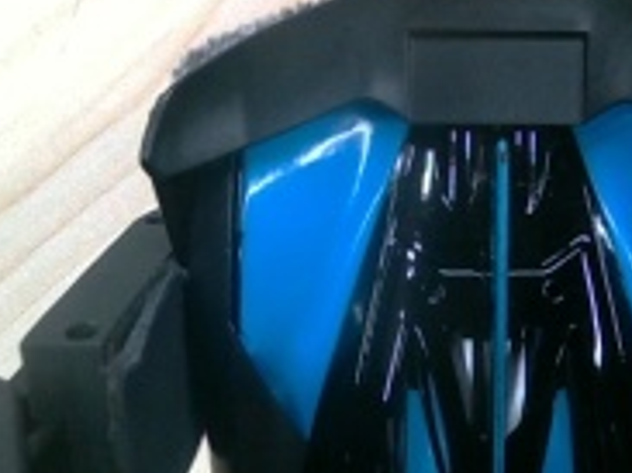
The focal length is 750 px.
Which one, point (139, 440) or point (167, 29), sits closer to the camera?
point (139, 440)

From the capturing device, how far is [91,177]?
0.683 ft

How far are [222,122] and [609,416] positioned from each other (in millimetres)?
47

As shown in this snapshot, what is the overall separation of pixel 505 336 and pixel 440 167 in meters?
0.017

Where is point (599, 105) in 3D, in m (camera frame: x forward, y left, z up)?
(0.068, -0.027, 0.012)

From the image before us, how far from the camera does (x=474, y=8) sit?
0.069 metres

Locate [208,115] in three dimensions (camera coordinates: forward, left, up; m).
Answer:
(0.073, 0.010, 0.012)

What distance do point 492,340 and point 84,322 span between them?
37mm

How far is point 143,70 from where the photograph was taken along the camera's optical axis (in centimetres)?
22.2

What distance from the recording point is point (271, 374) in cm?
7.5

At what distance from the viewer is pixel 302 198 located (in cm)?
7.4

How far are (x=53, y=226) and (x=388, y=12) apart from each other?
0.154m

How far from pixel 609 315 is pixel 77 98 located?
18.1 cm

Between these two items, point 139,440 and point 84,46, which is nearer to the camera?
point 139,440

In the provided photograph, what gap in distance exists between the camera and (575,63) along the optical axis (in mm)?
68

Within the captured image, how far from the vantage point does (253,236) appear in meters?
0.075

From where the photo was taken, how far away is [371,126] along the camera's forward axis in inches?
2.82

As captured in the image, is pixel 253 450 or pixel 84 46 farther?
pixel 84 46

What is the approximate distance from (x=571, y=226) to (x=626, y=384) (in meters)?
0.016

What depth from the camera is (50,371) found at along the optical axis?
0.068 m

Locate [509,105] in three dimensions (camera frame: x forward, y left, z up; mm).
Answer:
(70, -19, 13)
